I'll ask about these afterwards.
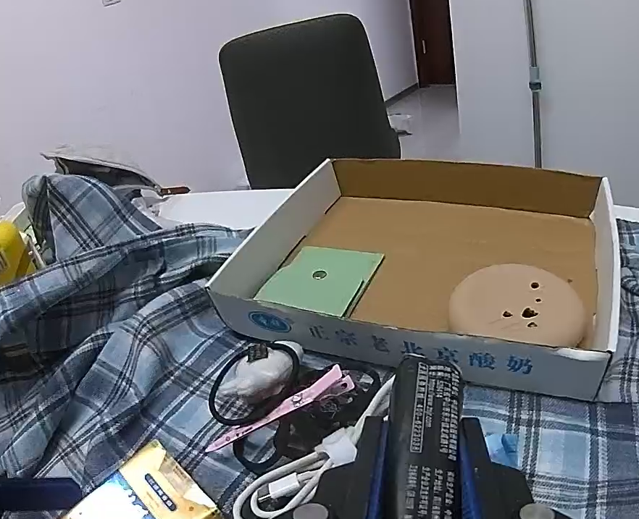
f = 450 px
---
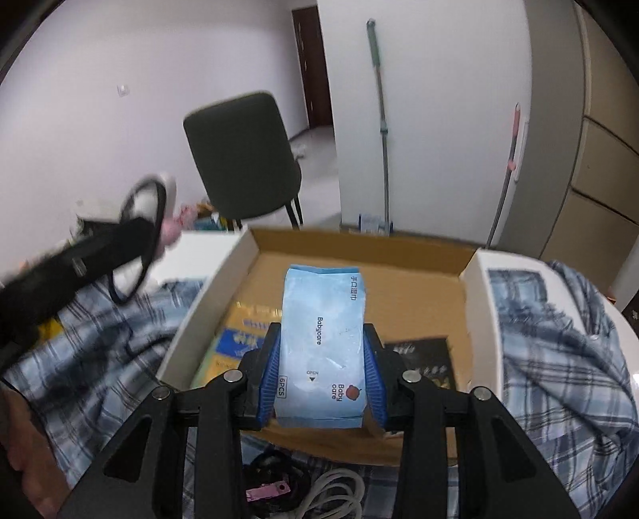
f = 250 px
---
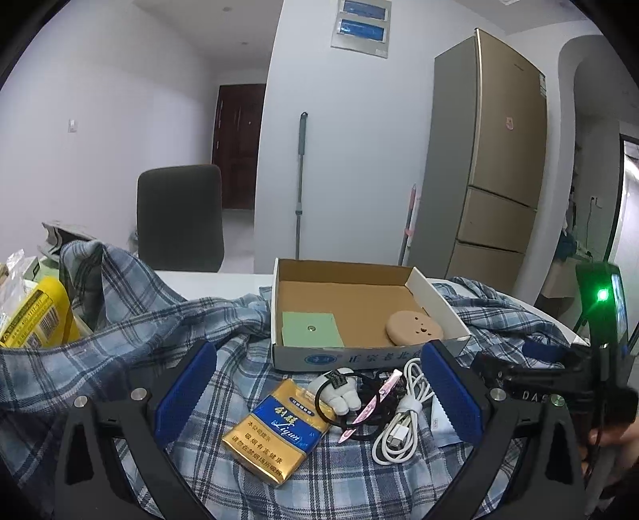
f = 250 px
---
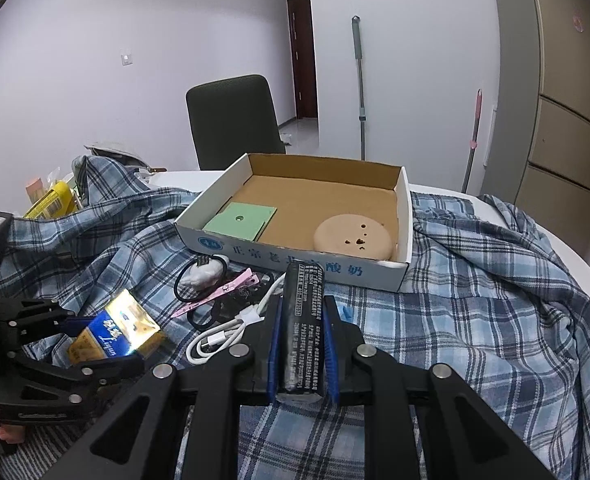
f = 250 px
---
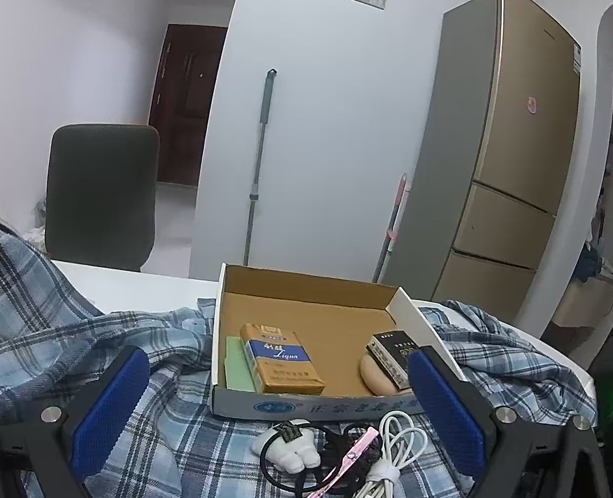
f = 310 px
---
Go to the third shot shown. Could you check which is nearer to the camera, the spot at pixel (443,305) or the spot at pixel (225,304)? the spot at pixel (225,304)
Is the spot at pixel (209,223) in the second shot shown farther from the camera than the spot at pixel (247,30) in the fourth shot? no
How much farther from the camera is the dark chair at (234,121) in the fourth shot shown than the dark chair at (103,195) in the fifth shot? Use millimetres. 148 mm
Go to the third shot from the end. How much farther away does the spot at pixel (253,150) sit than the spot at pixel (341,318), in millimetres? about 3093 mm
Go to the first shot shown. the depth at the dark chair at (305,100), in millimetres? about 1017 mm
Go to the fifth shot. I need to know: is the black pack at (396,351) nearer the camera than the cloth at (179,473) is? no
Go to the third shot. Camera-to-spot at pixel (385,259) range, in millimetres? about 1500 mm
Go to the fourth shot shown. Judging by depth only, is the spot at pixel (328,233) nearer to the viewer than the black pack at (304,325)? no
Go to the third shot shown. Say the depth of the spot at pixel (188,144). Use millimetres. about 2581 mm
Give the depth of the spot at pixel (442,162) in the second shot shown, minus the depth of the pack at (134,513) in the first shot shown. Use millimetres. 813 mm
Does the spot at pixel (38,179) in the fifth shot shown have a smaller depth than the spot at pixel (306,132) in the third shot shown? no
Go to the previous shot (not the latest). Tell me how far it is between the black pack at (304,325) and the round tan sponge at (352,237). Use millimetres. about 164 mm
